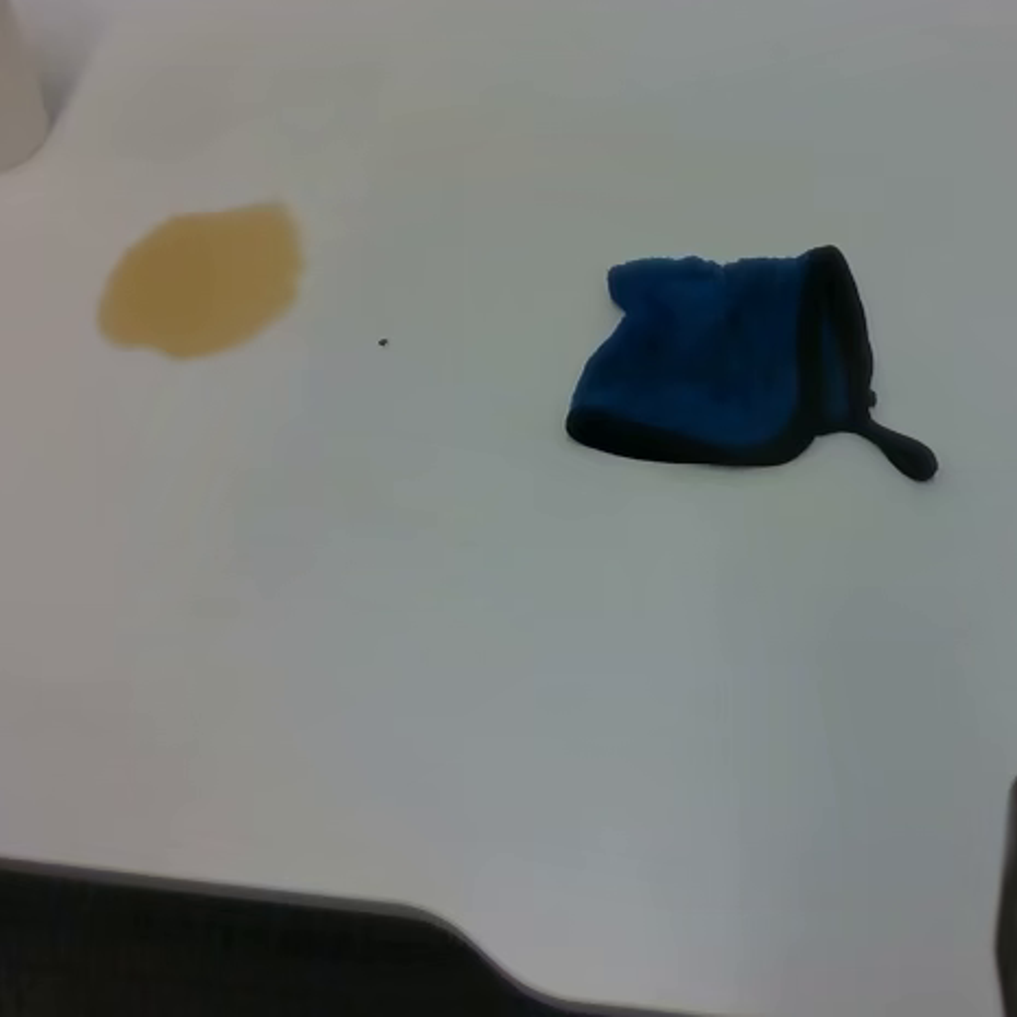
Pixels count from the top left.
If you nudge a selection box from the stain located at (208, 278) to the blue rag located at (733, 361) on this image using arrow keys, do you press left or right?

right

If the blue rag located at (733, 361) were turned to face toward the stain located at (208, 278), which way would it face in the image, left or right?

left

